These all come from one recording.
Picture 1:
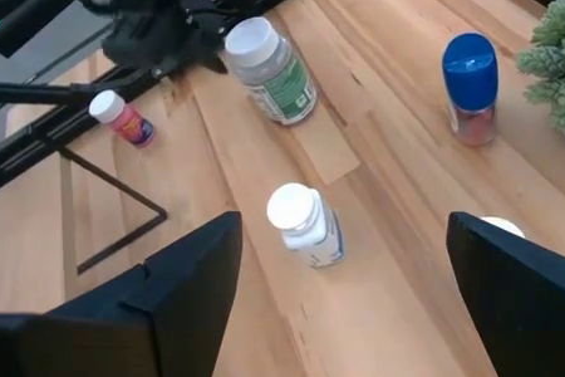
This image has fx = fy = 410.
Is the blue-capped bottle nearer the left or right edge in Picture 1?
Right

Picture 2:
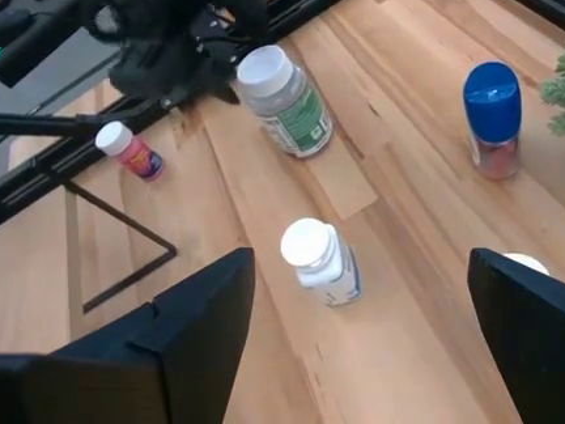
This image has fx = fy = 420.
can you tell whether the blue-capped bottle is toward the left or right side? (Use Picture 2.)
Right

